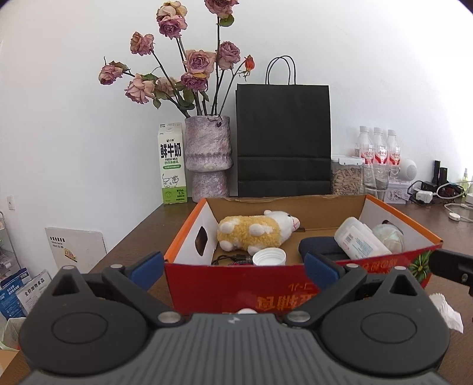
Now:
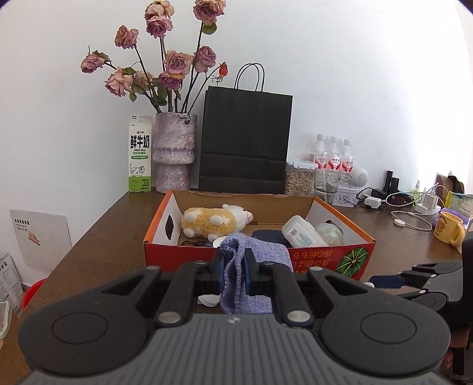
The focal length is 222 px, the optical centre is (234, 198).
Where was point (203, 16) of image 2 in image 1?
[217, 8]
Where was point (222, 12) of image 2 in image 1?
[236, 2]
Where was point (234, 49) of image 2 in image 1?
[259, 44]
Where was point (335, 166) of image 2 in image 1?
[382, 160]
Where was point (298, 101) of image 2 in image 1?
[336, 93]
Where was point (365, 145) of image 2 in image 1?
[410, 135]
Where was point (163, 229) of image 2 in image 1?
[191, 244]
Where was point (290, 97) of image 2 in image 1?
[326, 87]
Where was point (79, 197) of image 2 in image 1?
[114, 213]
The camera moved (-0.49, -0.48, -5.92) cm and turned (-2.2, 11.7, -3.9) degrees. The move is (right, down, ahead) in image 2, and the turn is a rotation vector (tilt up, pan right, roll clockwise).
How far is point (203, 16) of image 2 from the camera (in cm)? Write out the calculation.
Same point in image 1: (217, 8)
Lens distortion: too large to triangulate
Depth by eye: about 35.8 cm
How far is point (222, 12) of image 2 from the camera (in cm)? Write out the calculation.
Same point in image 1: (236, 2)
Lens distortion: too large to triangulate
Depth by eye: about 35.8 cm
